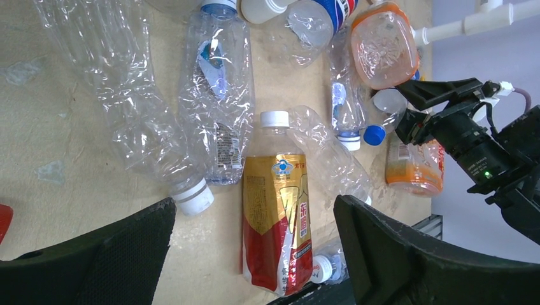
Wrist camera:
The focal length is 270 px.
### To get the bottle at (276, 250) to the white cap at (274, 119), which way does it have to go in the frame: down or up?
up

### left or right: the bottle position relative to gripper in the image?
right

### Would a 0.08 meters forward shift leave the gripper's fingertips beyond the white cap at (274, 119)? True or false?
false

